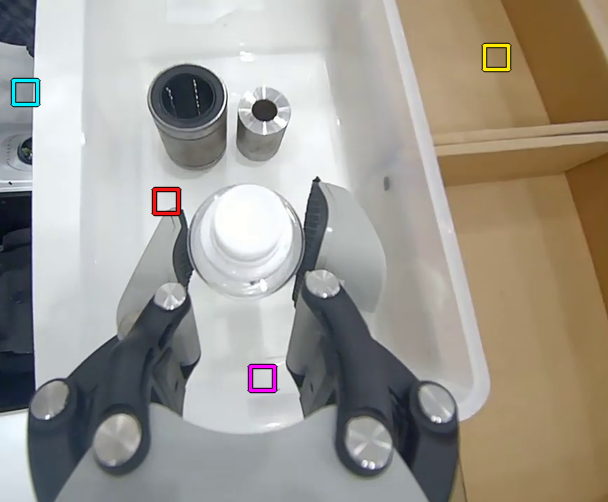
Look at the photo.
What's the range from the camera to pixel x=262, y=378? 0.253 m
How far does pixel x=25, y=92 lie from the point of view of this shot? 0.756 m
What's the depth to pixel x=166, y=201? 0.253 m
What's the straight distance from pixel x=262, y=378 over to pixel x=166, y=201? 0.153 m
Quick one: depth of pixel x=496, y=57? 0.331 m
